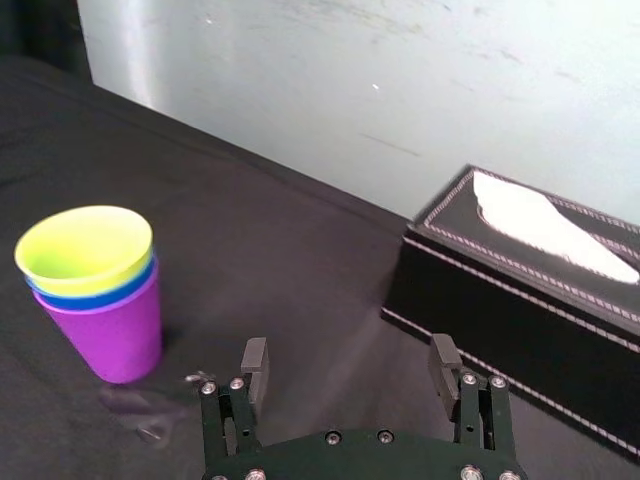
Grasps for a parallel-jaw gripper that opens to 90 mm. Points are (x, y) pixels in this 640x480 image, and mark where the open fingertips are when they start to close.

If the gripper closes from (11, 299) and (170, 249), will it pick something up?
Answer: Yes

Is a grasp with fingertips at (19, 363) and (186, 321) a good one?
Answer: No

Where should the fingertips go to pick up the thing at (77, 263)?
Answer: [[13, 307], [174, 257]]

